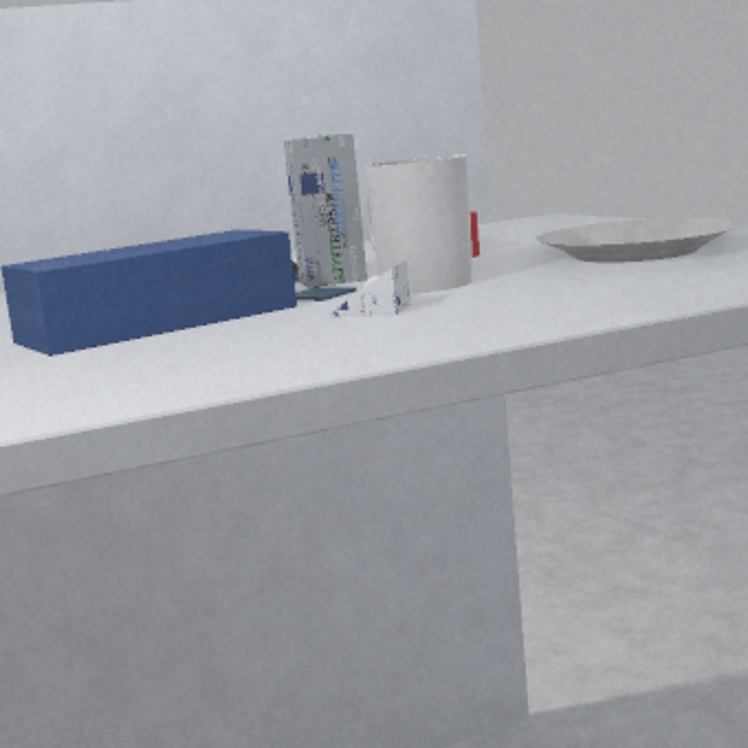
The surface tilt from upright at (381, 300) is 0°.
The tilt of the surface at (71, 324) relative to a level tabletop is 90°.
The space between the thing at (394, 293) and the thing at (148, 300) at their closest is 47 millimetres.
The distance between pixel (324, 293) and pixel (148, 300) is 175 millimetres.
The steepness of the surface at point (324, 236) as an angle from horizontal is 90°.
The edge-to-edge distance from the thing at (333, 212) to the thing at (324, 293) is 23 millimetres.
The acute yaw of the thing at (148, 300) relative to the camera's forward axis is 57°.
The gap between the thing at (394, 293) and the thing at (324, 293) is 50 millimetres.
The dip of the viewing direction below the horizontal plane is 13°.
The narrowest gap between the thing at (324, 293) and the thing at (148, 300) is 14 millimetres.
